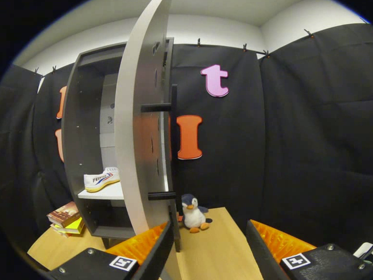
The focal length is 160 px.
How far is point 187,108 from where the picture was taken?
1005 mm

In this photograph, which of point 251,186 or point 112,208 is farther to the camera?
point 251,186

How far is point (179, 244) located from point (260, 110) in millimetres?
1047

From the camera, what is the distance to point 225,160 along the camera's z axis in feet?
3.315

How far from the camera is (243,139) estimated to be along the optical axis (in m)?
1.008

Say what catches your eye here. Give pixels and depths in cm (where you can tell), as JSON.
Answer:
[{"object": "long dark handle", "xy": [173, 157]}, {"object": "pale shelf", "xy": [106, 194], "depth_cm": 46.3}, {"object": "little toy penguin", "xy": [193, 213], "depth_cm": 64.8}, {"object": "black cloth wall", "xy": [332, 138], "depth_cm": 54.9}, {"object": "shoe cabinet", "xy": [84, 138], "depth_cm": 57.6}]

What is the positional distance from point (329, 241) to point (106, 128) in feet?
4.615

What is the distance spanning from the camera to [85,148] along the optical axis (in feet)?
1.898

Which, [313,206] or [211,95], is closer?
[313,206]

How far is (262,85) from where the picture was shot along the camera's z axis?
3.345ft

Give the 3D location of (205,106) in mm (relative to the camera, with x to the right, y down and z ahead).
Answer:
(114, -251, 1007)

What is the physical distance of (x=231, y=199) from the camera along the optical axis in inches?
39.63

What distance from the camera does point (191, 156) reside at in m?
1.012

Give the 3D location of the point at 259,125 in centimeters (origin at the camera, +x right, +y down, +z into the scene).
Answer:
(49.3, -12.6, 100.7)

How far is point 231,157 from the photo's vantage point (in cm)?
100.9

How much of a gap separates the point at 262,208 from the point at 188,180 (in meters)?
0.655

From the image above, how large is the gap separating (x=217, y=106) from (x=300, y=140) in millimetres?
583
